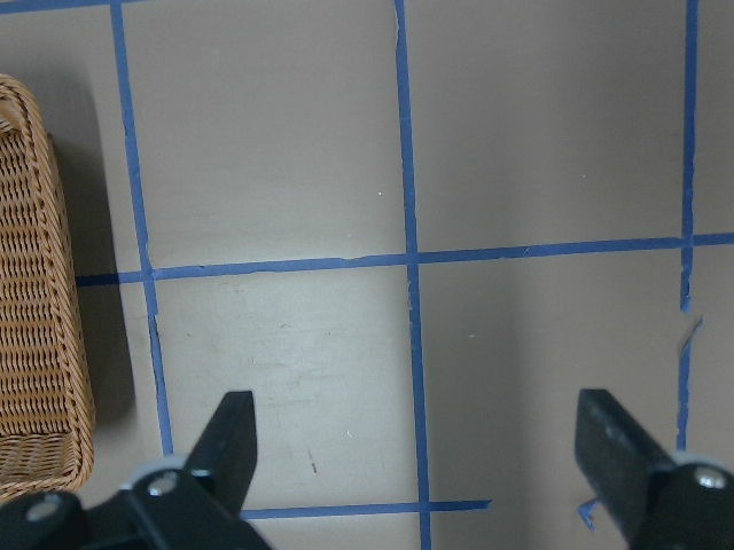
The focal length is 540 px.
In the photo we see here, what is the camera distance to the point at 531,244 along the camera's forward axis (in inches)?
18.71

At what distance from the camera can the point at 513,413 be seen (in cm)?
49.8

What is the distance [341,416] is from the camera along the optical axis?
504 millimetres

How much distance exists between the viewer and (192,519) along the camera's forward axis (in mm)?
86

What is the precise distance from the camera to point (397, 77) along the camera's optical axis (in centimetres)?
45.9

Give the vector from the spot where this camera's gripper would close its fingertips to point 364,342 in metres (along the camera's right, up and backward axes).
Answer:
(-0.023, -0.025, -0.334)

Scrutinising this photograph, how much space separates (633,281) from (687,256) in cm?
5.1

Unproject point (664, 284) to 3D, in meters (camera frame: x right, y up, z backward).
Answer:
(0.256, -0.010, -0.476)

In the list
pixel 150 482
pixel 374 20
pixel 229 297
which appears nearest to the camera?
pixel 150 482

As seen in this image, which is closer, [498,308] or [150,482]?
[150,482]

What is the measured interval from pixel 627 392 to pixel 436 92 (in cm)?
32.1

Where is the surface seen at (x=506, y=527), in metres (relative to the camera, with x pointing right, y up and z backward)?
(0.125, -0.244, -0.514)

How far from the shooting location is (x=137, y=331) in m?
0.498

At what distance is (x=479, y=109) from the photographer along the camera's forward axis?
18.13 inches

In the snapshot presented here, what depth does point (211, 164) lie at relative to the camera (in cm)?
47.4

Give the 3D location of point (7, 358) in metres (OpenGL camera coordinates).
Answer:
(-0.338, -0.078, -0.490)

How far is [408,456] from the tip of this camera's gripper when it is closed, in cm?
37.4

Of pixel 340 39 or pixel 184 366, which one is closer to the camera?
pixel 340 39

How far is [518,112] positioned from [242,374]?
1.119ft

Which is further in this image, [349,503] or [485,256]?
[349,503]

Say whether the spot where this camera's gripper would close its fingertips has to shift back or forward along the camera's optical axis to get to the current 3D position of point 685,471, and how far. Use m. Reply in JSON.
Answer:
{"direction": "back", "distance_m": 0.056}

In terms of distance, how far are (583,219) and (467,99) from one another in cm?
14.6

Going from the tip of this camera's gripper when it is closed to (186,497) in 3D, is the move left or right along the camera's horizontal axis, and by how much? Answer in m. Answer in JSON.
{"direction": "left", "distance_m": 0.045}

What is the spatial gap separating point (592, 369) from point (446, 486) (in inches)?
6.89

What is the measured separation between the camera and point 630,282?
47.7 cm

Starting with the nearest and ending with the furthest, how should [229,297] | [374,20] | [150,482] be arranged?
[150,482], [374,20], [229,297]

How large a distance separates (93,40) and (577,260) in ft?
1.519
